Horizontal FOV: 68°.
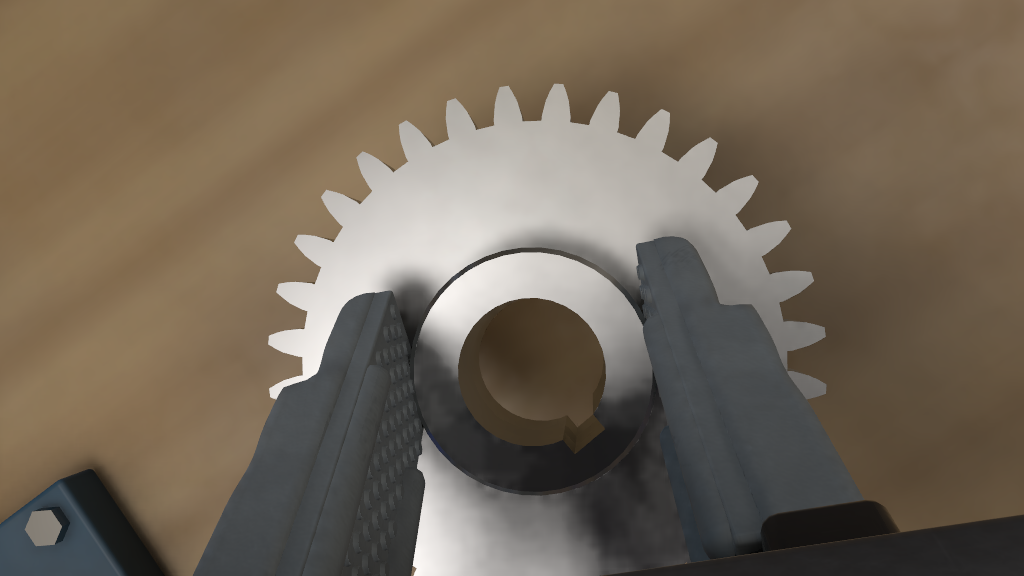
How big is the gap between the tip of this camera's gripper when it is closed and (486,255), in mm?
20

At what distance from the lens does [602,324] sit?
0.477ft

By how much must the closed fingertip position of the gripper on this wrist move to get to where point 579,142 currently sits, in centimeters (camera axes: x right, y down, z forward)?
(1.1, -3.9, 0.8)

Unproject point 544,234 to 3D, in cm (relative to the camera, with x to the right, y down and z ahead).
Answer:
(0.7, -1.1, 16.2)

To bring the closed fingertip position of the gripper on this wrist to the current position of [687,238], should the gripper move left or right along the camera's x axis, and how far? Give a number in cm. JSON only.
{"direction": "right", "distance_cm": 3.4}

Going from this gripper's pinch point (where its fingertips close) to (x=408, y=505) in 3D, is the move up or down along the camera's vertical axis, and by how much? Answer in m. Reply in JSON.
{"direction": "down", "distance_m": 0.028}

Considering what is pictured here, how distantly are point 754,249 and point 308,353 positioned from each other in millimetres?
98

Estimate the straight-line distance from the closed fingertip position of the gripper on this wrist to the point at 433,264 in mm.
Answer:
26

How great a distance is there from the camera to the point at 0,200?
0.27m

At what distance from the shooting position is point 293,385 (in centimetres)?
12.3

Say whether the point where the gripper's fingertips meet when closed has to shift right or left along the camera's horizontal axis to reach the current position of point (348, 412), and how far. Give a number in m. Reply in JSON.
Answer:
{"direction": "left", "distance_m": 0.027}

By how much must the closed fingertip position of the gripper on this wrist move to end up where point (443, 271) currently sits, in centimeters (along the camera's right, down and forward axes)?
(-1.8, -1.1, 1.1)

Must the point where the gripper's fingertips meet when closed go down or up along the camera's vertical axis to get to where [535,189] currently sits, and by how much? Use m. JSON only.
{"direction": "up", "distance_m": 0.029}

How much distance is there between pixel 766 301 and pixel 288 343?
103 millimetres

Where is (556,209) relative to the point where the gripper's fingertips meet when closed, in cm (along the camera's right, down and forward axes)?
(0.7, -2.4, 0.9)

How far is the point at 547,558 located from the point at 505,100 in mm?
98

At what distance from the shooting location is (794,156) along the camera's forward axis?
246mm

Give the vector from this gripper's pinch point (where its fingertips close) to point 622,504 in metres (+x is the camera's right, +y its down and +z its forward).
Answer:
(0.020, 0.038, 0.008)

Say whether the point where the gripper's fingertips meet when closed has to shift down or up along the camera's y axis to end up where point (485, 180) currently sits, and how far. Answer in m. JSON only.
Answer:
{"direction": "up", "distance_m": 0.031}

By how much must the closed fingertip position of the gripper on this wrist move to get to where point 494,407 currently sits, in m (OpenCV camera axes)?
(-0.007, 0.019, 0.016)
